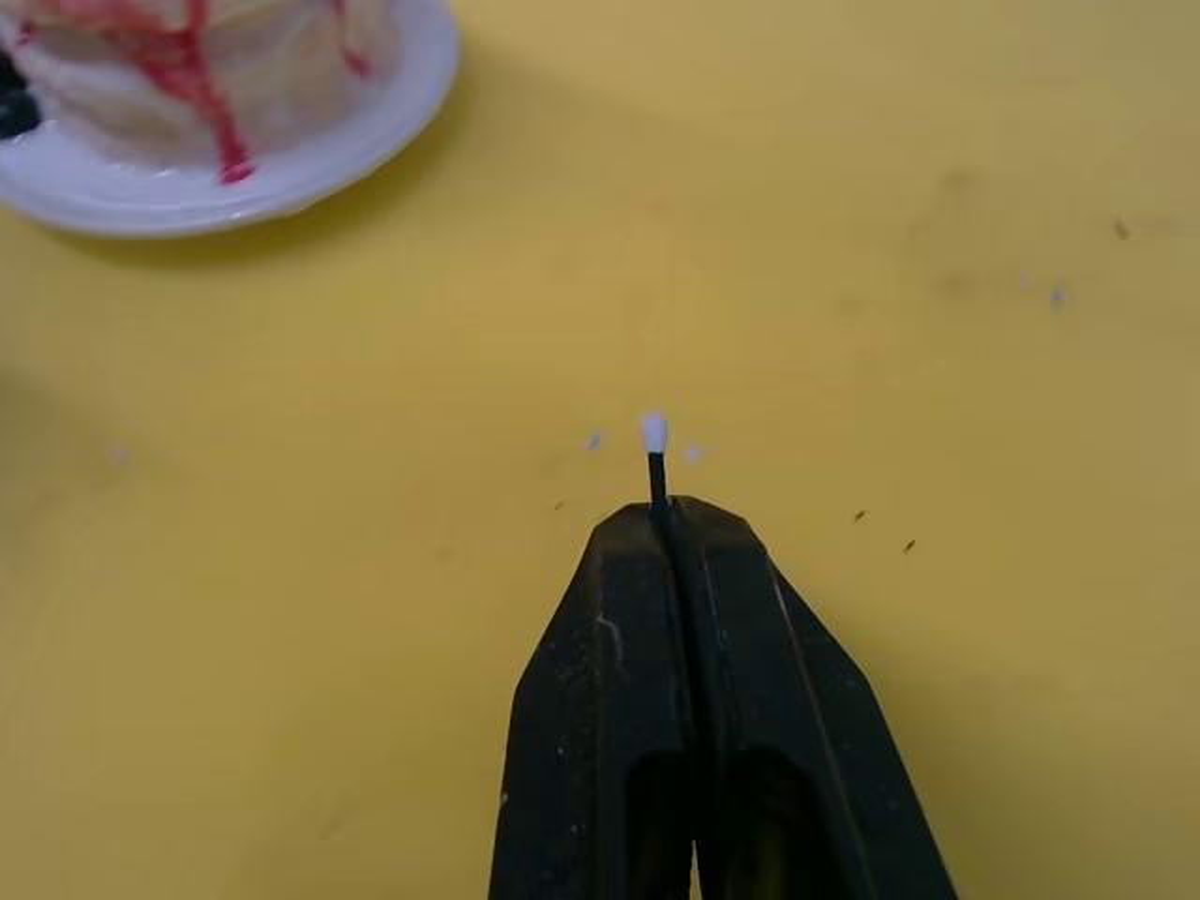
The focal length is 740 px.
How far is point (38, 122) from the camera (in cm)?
16.6
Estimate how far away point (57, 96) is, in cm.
15.2
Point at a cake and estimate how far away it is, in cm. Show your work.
Location: (214, 85)
Opposite edges: (29, 91), (368, 91)
Apparent span = 368 − 29 = 339 px
Real span ≈ 7.1 cm
Depth = focal length × real span ÷ apparent span = 740 × 7.1 ÷ 339 = 15.5 cm
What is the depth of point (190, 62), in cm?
14.5
